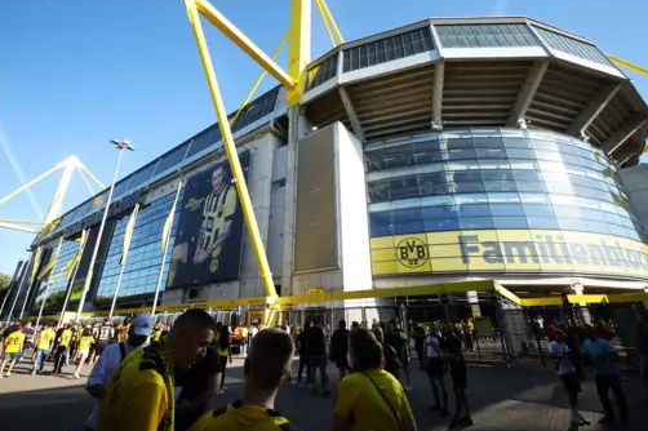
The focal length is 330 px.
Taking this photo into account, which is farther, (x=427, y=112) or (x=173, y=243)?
(x=173, y=243)

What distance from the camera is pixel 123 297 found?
3946 centimetres

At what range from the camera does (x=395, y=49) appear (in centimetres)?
2555

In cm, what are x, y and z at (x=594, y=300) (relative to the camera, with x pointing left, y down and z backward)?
(-1624, 502, -2013)

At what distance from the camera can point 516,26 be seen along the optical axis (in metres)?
25.0

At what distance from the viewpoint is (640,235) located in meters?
26.2

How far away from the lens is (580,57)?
81.9 feet

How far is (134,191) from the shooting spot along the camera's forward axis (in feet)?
166

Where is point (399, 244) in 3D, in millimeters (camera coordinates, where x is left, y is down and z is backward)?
(-5572, 2086, -24428)

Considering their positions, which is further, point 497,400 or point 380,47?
point 380,47

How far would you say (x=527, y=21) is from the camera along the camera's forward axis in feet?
82.1

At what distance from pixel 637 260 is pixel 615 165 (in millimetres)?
12455

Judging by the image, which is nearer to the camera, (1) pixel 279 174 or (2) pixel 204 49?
(2) pixel 204 49

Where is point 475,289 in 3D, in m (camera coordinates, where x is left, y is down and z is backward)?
(-6.95, 3.36, -15.27)

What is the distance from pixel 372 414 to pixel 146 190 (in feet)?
169

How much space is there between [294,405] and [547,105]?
2984 cm

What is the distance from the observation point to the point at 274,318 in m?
21.9

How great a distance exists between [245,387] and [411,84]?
90.7 feet

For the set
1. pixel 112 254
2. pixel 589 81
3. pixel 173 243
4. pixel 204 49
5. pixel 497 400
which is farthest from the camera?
pixel 112 254

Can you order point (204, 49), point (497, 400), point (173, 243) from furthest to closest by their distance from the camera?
point (173, 243) → point (204, 49) → point (497, 400)

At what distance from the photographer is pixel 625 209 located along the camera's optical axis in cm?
2631

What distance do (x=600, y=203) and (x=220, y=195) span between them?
31.6 meters

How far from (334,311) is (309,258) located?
5276mm
